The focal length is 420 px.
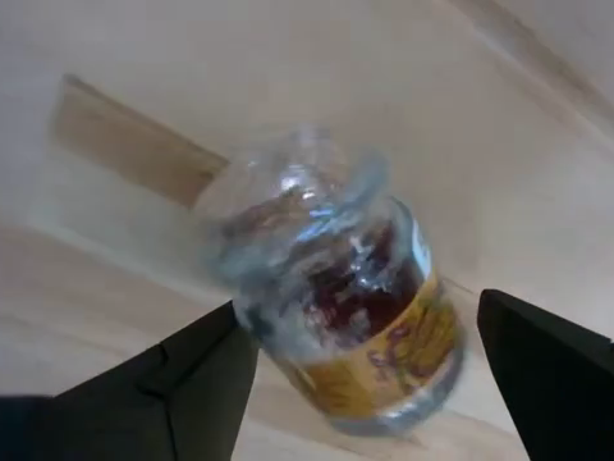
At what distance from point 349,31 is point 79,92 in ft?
0.198

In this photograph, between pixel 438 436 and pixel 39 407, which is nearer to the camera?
pixel 39 407

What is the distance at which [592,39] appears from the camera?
0.081 metres

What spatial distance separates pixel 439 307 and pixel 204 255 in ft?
0.208

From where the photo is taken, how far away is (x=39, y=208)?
0.363 ft

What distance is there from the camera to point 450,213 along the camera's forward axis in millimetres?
104

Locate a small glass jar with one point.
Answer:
(337,301)

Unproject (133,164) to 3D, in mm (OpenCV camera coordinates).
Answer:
(-41, -16, 102)

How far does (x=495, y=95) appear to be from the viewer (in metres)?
0.088

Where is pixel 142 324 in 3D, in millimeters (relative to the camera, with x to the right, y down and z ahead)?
(-51, 29, 131)

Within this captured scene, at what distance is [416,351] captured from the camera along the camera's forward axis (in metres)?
0.093

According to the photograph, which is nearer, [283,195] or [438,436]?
[283,195]

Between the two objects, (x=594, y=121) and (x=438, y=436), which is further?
(x=438, y=436)

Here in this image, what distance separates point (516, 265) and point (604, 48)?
0.056 metres

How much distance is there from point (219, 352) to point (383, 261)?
0.039 metres

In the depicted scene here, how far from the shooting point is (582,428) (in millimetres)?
65

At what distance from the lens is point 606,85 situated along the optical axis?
0.085 m

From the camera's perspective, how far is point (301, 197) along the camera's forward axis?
9.5 centimetres
